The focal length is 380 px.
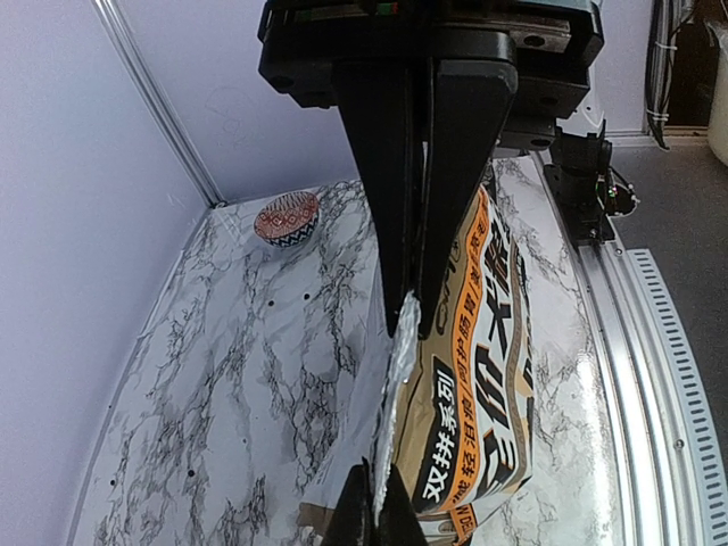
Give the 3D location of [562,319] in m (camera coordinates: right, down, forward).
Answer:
(0.231, 0.046, 0.424)

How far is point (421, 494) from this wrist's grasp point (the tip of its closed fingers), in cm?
2.7

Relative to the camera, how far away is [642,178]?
1.768ft

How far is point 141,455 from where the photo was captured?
44.7cm

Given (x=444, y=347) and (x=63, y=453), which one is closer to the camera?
(x=444, y=347)

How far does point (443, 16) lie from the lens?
0.084m

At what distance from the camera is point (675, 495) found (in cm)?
25.4

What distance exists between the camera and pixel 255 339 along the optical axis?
0.536 m

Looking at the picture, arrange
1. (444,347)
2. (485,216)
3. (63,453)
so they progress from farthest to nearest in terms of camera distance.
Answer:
1. (63,453)
2. (485,216)
3. (444,347)

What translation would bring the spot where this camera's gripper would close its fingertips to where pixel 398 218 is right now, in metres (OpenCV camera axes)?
(0.006, -0.069, 0.007)

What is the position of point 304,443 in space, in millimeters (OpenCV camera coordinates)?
(-77, 187, 412)

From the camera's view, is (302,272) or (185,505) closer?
(185,505)

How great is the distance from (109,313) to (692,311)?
89.7 centimetres

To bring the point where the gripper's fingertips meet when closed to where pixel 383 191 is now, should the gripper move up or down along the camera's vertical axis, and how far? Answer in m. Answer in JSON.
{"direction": "up", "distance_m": 0.076}

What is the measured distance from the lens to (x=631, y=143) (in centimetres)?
60.7

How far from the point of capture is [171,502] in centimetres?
39.2

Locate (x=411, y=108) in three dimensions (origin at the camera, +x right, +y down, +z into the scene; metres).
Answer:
(0.010, -0.044, 0.091)

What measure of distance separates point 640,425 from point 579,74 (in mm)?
377

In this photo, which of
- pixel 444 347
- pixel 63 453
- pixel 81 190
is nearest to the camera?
pixel 444 347

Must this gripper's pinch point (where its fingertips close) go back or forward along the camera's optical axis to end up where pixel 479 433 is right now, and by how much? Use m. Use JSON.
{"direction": "forward", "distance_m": 0.057}

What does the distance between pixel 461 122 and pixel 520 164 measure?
2.060 feet

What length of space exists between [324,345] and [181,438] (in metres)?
0.243

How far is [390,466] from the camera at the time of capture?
0.086m

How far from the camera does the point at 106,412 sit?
1.697 feet

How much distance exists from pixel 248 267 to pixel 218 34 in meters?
0.457

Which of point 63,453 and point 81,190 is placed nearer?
point 63,453

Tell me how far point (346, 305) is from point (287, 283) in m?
0.119
